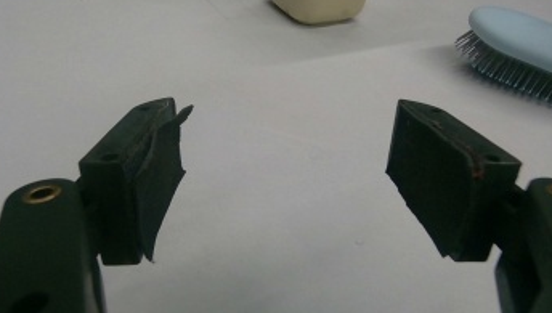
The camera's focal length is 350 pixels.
What is the distance between the camera and the spot at [77, 65]? A rough figure will do. About 23 cm from the camera.
As seen in the photo, which lies farther from the camera: the spot at [2, 108] or the brush @ [538, 45]? Probably the brush @ [538, 45].
please estimate depth for the spot at [95, 21]
A rough figure will do. Maybe 28 cm.
Depth order question: does the spot at [464, 111] come after the spot at [509, 186] going away from the camera? Answer yes or no. Yes
When you look at this picture and think about how far things are from the camera, which would you say is nearer, the spot at [121, 305] or the spot at [493, 73]? The nearer one is the spot at [121, 305].
